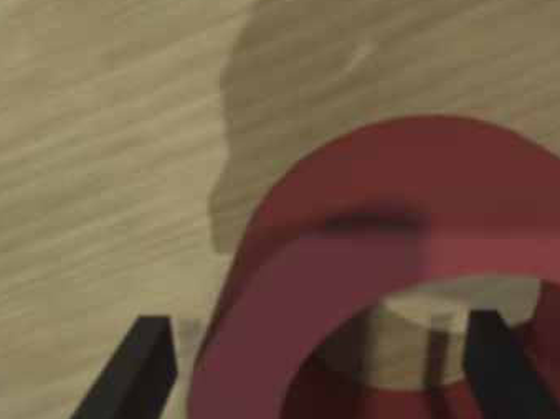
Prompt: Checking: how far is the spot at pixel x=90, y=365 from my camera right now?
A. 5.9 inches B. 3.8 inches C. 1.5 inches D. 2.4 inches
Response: A

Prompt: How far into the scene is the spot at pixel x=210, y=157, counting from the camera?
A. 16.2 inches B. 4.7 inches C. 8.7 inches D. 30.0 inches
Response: B

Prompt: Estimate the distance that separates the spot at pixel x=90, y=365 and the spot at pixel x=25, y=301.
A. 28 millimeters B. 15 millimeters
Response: A

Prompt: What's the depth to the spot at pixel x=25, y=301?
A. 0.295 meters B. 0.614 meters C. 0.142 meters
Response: C

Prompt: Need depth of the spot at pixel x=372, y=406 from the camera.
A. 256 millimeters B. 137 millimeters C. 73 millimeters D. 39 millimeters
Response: B

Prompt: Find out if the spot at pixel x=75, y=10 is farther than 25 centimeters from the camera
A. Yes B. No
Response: B

